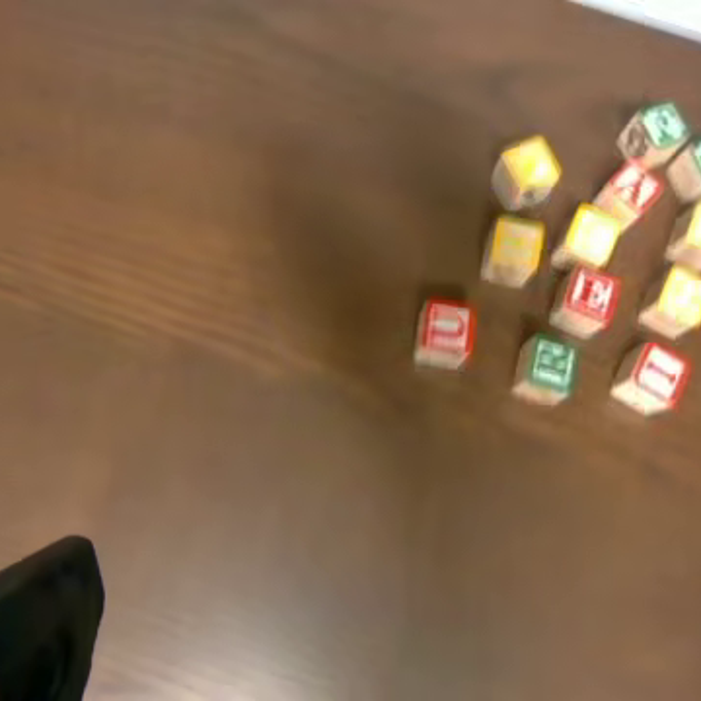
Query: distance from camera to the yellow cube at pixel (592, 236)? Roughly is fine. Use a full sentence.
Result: The range from the camera to the yellow cube at pixel (592, 236) is 400 millimetres.
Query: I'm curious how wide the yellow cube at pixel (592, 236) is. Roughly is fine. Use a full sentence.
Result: To grasp the yellow cube at pixel (592, 236), the gripper must open about 31 millimetres.
